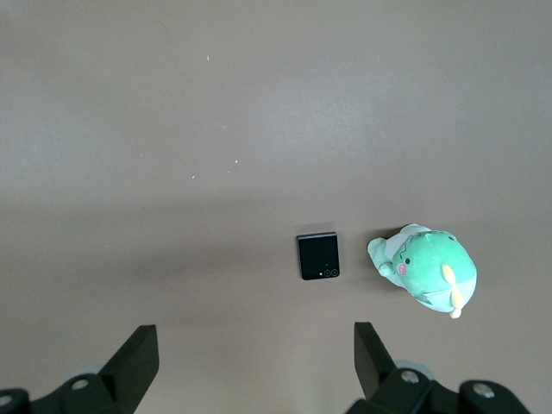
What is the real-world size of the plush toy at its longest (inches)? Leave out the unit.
6.1
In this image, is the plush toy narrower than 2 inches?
no
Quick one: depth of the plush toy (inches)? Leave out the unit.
17.3
